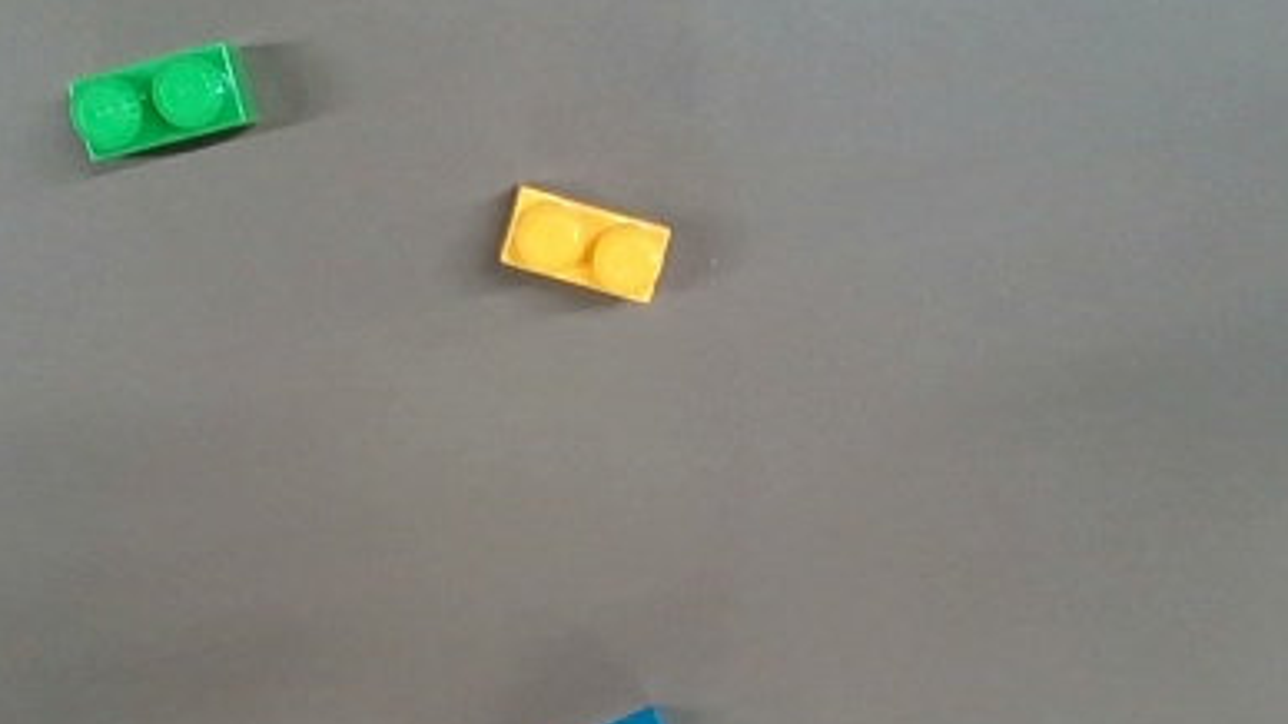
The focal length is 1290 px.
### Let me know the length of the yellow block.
Roughly 5.9 centimetres.

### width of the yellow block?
Roughly 3.1 centimetres.

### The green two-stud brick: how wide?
Roughly 3.0 centimetres.

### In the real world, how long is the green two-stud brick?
Roughly 6.6 centimetres.

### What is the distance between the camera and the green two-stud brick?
Roughly 47.3 centimetres.

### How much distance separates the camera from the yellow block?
Roughly 50.1 centimetres.

